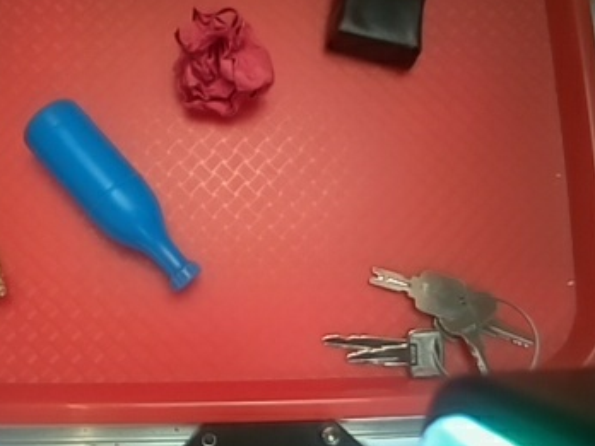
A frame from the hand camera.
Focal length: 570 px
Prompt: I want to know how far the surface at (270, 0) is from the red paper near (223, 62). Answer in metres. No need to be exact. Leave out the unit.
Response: 0.06

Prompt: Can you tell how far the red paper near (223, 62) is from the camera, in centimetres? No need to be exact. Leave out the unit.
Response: 28

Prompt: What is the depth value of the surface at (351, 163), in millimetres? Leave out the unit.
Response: 305

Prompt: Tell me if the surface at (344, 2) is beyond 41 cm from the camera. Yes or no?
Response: No

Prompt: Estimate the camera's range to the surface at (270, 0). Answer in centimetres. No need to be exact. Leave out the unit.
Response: 31

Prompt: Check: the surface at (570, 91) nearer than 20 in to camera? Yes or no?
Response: Yes

